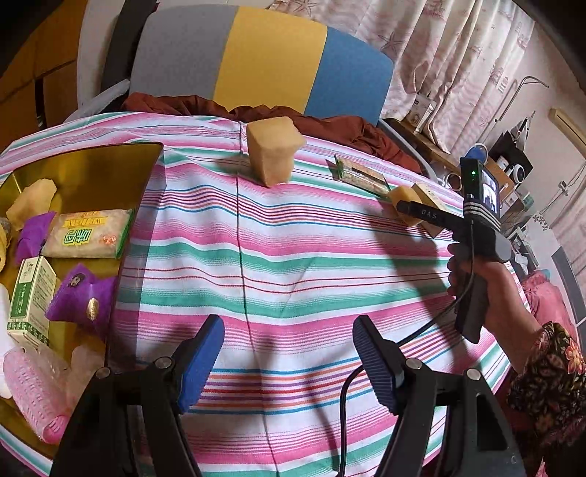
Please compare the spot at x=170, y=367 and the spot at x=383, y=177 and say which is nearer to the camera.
The spot at x=170, y=367

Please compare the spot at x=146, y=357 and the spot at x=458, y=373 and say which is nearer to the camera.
The spot at x=146, y=357

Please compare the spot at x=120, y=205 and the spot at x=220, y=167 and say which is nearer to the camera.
The spot at x=120, y=205

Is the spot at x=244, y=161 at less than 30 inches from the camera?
Yep

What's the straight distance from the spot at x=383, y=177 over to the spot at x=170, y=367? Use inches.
16.1 inches

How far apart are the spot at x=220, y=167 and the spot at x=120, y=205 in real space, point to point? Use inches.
5.3 inches

